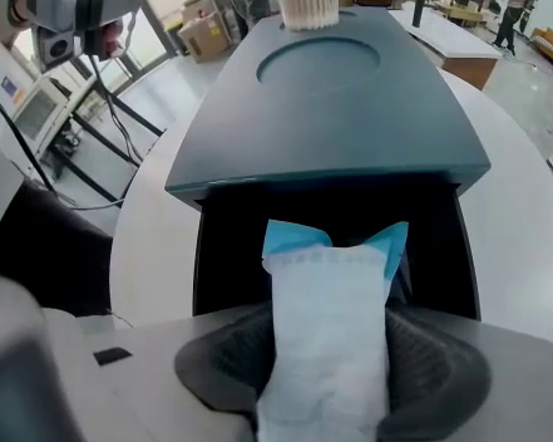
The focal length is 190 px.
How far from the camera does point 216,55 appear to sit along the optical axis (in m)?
2.07

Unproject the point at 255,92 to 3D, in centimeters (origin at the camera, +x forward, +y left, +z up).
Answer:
(11.3, 1.8, 8.3)

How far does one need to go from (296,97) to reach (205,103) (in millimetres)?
73

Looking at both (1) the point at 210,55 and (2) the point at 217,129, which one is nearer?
(2) the point at 217,129

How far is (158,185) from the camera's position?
0.699ft

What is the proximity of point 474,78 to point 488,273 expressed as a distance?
117.0 cm

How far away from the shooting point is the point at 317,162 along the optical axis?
0.272 ft

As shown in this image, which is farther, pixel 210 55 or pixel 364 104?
pixel 210 55

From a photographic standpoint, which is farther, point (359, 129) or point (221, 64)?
point (221, 64)

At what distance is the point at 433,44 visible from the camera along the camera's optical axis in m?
0.44

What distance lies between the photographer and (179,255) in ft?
0.55

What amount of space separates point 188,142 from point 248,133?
0.05 meters

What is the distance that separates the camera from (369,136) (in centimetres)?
7.9

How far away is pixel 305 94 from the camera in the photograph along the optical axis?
0.10m

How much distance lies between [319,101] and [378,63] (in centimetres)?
5.9

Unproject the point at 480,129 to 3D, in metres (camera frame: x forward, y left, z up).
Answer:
(0.113, -0.208, 0.097)

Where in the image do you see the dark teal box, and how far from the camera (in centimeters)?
(327, 112), 9.1 centimeters

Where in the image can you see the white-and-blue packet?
(330,298)

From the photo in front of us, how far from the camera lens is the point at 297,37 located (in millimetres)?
121
